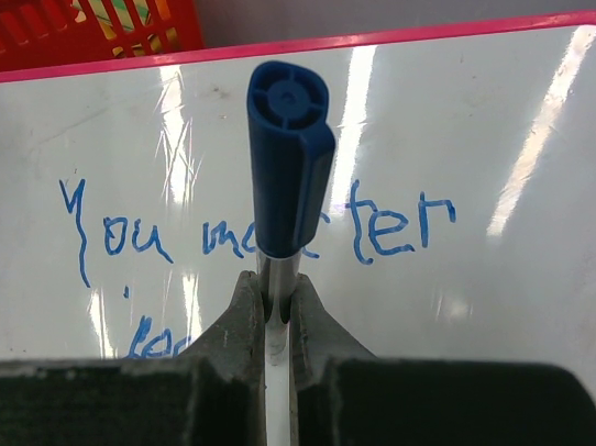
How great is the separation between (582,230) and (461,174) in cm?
5.3

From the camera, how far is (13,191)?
23.4 cm

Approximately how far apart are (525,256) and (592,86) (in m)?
0.08

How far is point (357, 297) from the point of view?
7.71 inches

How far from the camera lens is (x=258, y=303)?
118 millimetres

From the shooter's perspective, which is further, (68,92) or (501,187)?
(68,92)

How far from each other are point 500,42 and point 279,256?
0.519 ft

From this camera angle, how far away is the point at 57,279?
0.23 m

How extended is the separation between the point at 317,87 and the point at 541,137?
158 mm

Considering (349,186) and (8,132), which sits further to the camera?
(8,132)

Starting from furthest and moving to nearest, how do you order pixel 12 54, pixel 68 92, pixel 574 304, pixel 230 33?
1. pixel 230 33
2. pixel 12 54
3. pixel 68 92
4. pixel 574 304

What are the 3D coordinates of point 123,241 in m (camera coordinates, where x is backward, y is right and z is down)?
(-0.221, -0.091, 0.010)

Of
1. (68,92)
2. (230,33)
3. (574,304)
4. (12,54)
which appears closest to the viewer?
(574,304)

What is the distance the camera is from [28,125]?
0.770 ft

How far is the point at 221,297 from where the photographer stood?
0.21 meters

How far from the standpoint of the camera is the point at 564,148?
183mm

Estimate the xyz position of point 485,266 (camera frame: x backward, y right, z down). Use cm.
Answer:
(-18.6, 8.0, 1.9)

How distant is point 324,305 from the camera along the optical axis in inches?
7.83

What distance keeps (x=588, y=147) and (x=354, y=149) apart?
0.318 ft

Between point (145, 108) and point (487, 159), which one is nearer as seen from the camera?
point (487, 159)

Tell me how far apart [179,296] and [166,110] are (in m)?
0.10

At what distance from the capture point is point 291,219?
0.269 feet

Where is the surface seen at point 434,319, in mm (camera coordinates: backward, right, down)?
(-188, 59, 42)
